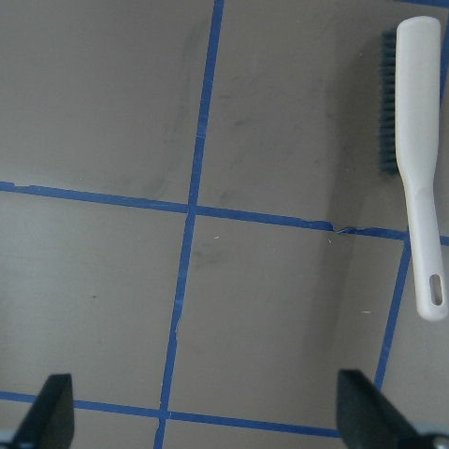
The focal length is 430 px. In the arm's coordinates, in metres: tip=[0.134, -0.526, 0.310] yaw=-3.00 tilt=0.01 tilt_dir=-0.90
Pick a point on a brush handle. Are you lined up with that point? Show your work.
Brush handle: pixel (418, 33)
Where the gripper would land: (183, 253)
Gap right in the image ≈ 0.213 m
Gap up in the image ≈ 0.206 m
Image right, in the arm's axes = (cos(yaw), sin(yaw)) = (cos(-3.00), sin(-3.00)) = (-0.990, -0.141)
Image up, in the arm's axes = (-sin(yaw), cos(yaw)) = (0.141, -0.990)
Move = gap right × image right + gap up × image up = 0.213 × (-0.990, -0.141) + 0.206 × (0.141, -0.990) = (-0.182, -0.234) m
New position = tip + move = (0.134, -0.526) + (-0.182, -0.234) = (-0.048, -0.760) m
Distance to move = √((-0.182)² + (-0.234)²) = 0.296 m
Lined up (within 0.02 m)? 0.296 ≥ 0.02, so no
